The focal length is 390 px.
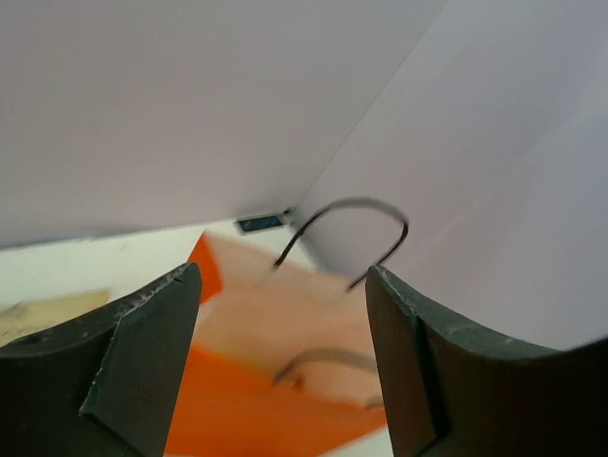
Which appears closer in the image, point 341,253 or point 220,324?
point 220,324

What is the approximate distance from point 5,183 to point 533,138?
0.648m

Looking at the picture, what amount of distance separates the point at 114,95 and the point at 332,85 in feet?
1.038

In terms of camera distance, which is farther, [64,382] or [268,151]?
[268,151]

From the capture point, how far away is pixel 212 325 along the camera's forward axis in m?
0.257

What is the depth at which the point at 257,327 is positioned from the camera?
0.896ft

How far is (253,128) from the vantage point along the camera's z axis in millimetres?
564

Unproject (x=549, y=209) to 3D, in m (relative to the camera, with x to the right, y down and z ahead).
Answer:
(0.327, -0.025, 0.515)

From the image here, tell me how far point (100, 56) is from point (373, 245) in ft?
1.720

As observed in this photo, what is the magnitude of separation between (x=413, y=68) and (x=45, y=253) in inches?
23.88

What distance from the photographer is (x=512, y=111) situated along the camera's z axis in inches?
20.81

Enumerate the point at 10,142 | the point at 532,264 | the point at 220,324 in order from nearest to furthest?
the point at 220,324, the point at 10,142, the point at 532,264

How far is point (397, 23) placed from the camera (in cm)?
55.2

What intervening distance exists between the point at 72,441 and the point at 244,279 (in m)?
0.228

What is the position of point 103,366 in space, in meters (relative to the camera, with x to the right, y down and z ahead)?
(-0.041, 0.028, 0.077)

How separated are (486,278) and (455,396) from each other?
0.576 m

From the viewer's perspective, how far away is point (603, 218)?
0.476 metres

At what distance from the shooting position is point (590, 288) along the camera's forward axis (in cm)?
49.5

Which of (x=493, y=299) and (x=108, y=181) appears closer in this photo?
(x=108, y=181)

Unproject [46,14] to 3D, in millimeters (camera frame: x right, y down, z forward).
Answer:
(-214, -178, 311)

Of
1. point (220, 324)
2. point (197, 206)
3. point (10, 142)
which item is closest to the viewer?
point (220, 324)

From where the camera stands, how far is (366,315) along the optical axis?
33.6cm

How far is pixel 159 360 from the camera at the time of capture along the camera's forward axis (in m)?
0.107
